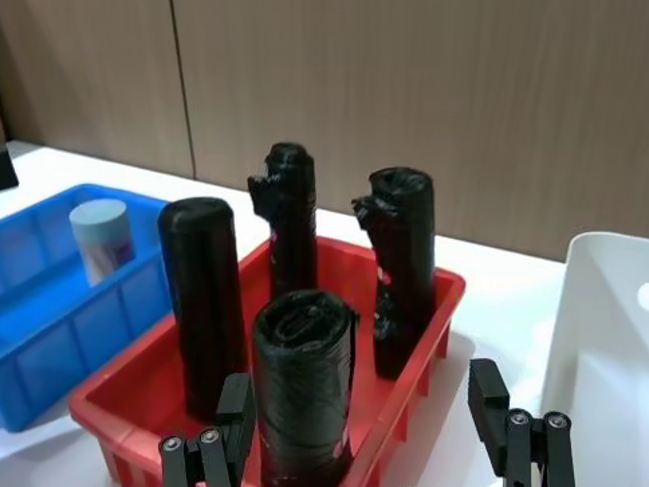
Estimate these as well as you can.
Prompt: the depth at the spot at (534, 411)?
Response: ~0.392m.

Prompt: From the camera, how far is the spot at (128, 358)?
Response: ~0.345m.

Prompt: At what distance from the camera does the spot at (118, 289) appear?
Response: ~0.433m.

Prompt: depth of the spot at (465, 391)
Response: ~0.412m.

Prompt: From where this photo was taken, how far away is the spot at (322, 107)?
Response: ~0.615m.

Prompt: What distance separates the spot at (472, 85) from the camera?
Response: ~0.524m.

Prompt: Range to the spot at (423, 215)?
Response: ~0.351m.

